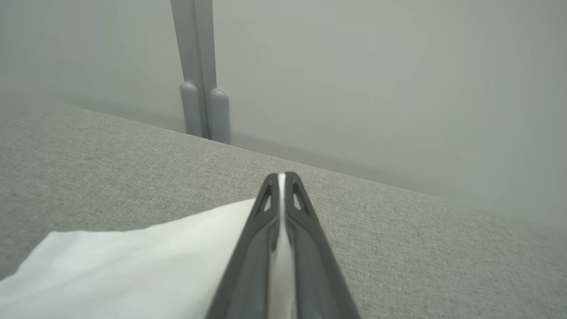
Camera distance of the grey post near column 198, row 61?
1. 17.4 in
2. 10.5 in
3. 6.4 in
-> 1
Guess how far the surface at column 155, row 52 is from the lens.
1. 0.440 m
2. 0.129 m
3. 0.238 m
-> 1
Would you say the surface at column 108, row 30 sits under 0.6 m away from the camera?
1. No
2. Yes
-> 2
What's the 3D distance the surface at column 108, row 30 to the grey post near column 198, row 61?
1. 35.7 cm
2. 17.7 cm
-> 2
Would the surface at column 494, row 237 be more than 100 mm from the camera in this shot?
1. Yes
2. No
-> 1
